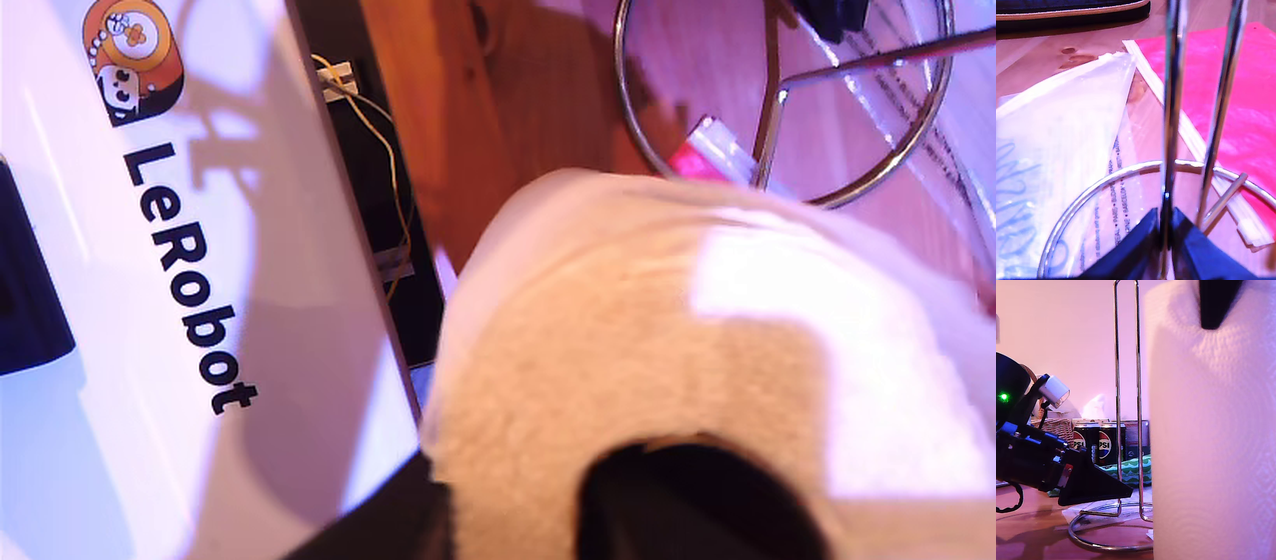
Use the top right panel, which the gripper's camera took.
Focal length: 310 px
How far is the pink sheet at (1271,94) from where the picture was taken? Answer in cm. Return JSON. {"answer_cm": 26.1}
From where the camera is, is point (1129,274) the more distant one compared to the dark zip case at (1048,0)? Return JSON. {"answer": false}
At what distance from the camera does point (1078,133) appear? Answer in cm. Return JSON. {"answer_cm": 22.7}
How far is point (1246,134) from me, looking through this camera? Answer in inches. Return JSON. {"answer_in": 8.7}
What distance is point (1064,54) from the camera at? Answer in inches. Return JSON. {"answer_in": 12.9}
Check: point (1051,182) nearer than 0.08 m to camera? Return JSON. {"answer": false}
